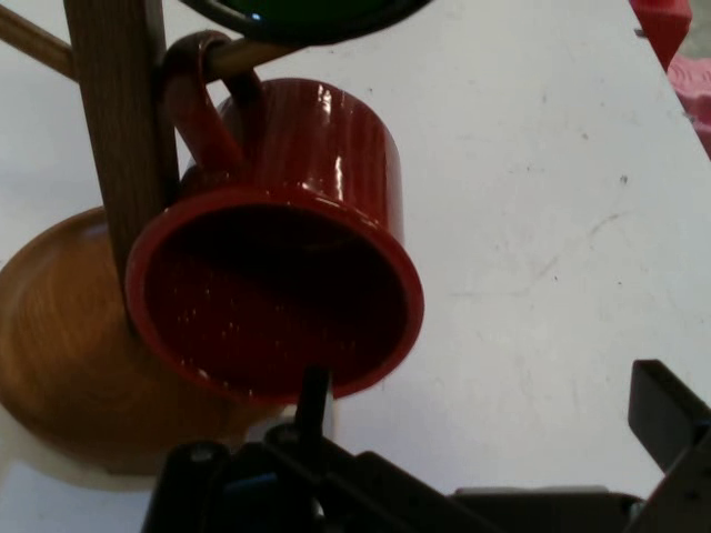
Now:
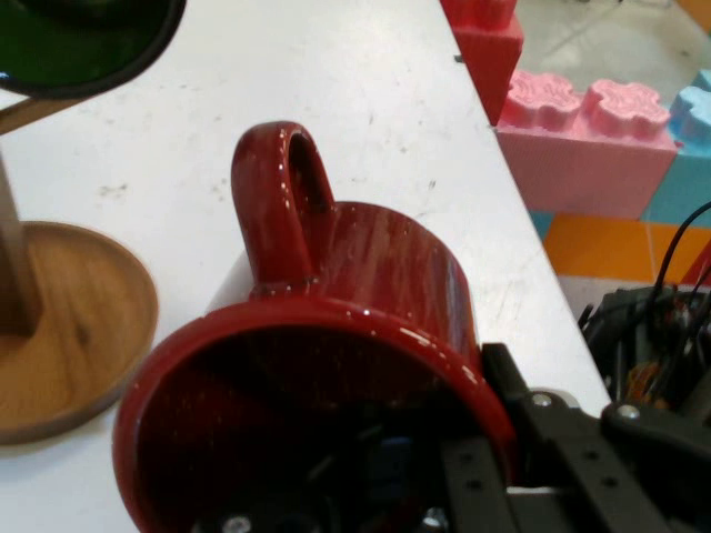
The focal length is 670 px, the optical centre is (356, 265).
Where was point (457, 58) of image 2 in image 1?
[637, 32]
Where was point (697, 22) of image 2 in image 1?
out of view
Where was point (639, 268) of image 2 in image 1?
out of view
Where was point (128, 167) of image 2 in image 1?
hidden
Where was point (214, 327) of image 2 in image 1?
moved
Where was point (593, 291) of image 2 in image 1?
out of view
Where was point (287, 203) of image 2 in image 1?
moved
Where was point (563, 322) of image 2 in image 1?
out of view
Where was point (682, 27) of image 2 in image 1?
out of view
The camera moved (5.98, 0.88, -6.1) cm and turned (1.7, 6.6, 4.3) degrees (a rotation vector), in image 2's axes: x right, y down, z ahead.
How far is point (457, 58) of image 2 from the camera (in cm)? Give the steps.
In image 1: (637, 32)
Lens distortion: small
Without the rotation = (637, 32) rotated by (-1.7, -6.6, -4.3) degrees = (532, 46)
Parallax in x = 532 − 457 = 75 px
Pixels from centre = 532 − 356 = 176 px
Depth = (focal length × move right − pixels from centre × move ahead) / parallax = (670 × 5.98 − 176 × (-6.1)) / 75 = (4006.6 − (-1073.6)) / 75 = 5080.2 / 75 = 67.7 cm
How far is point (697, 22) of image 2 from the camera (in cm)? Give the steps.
In image 1: out of view, so can't triangulate
Estimated depth ≈ 235.4 cm
